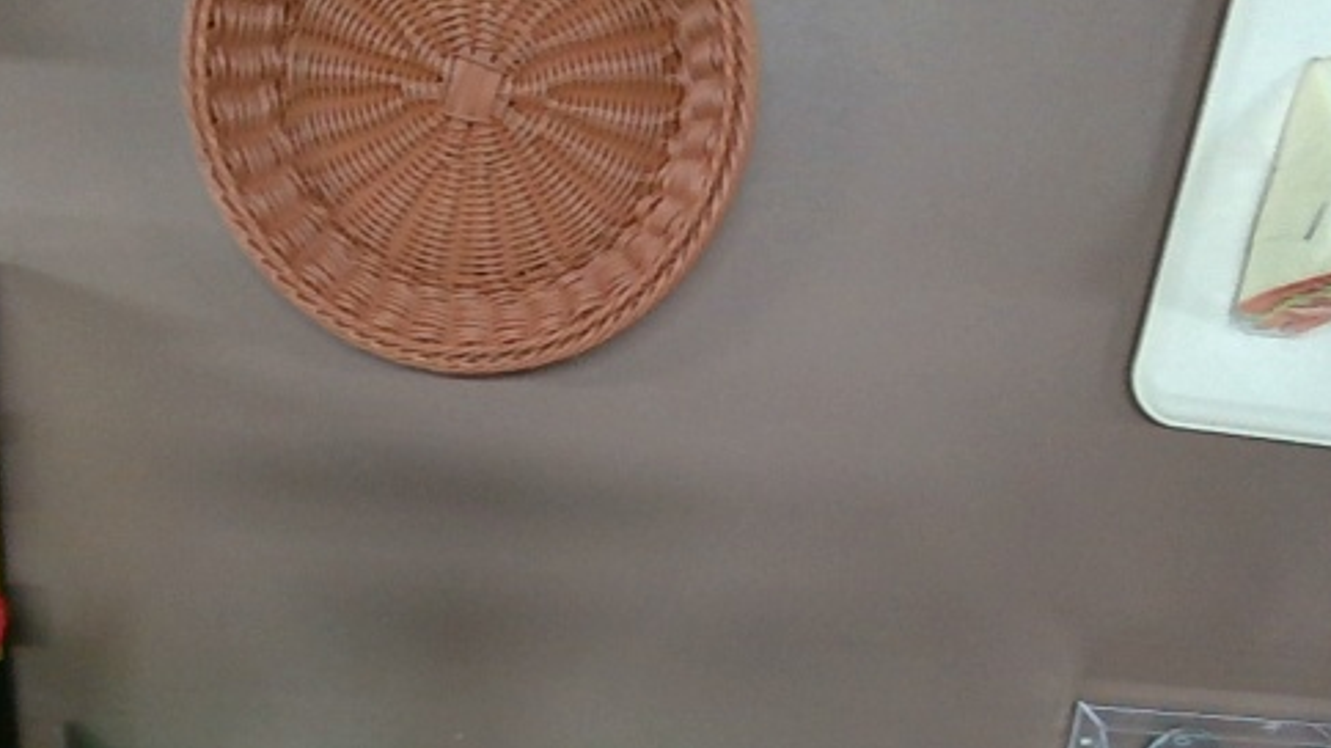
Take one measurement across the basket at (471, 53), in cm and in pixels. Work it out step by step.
True span ≈ 29.0 cm
Edge pixels: (185, 86), (754, 86)
Span in pixels = 754 − 185 = 569 px
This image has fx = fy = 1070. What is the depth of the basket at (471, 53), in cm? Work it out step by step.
Distance = focal length × true span / span in pixels = 1070 × 29.0 / 569 = 54.5 cm
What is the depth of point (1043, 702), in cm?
69.1
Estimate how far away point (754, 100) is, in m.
0.590
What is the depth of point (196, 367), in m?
0.640
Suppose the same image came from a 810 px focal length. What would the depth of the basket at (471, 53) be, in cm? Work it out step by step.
Distance = focal length × true span / span in pixels = 810 × 29.0 / 569 = 41.3 cm
